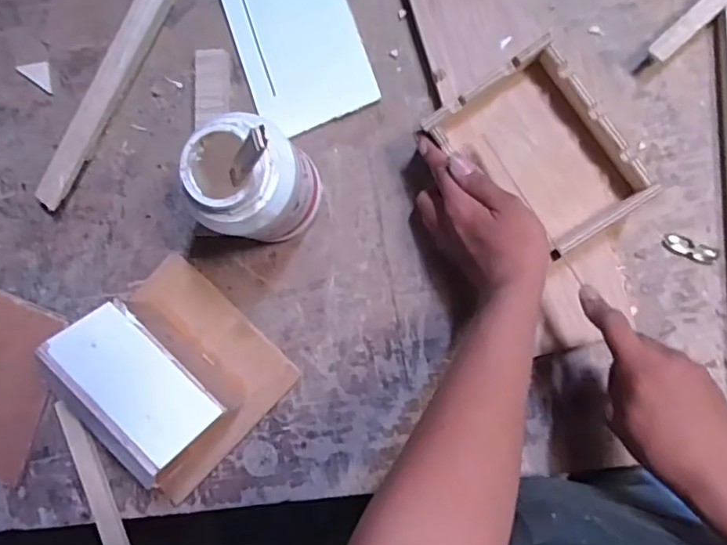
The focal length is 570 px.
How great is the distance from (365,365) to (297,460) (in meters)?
0.119

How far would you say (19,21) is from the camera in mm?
604

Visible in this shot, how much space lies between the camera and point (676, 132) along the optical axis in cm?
53.5

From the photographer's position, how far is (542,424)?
549 millimetres

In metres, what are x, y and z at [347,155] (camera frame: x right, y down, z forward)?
(-0.017, -0.117, 0.566)

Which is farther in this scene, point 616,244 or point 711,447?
point 616,244

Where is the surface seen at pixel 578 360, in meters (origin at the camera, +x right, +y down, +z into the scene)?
(0.199, 0.082, 0.541)

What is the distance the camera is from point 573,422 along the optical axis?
56.6cm

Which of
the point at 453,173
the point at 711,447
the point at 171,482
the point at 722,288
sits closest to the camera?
the point at 711,447

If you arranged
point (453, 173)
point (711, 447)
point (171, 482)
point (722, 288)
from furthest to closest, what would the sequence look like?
point (171, 482) → point (722, 288) → point (453, 173) → point (711, 447)

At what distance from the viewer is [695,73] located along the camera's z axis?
1.739ft

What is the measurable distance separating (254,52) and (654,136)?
394mm

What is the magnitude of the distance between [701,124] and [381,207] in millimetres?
301

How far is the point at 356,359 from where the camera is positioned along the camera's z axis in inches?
22.31

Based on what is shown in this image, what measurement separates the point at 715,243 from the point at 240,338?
0.454 metres

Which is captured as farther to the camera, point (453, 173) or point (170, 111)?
point (170, 111)

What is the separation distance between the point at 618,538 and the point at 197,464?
0.386 metres

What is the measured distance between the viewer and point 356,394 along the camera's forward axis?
1.857 feet

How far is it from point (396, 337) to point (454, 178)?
171 mm

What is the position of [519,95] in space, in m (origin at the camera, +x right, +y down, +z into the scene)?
(0.138, -0.158, 0.513)

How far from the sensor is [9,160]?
2.002 ft

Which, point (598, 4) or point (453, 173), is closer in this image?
point (453, 173)

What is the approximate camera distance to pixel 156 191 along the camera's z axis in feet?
1.932
